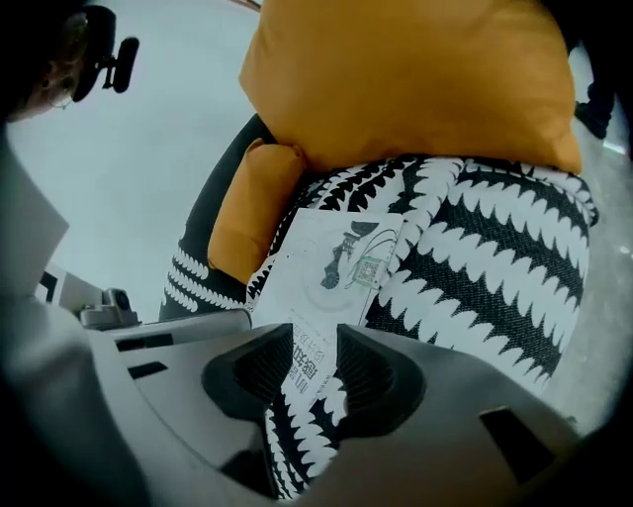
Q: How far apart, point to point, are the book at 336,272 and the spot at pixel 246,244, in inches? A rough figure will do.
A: They're about 8 inches apart.
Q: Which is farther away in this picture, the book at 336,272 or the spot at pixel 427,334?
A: That would be the book at 336,272.
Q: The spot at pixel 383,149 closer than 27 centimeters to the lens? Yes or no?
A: Yes.
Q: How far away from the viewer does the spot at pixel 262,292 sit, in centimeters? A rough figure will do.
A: 27 centimeters from the camera.
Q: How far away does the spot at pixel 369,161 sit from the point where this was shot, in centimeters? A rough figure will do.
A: Its depth is about 20 centimeters.
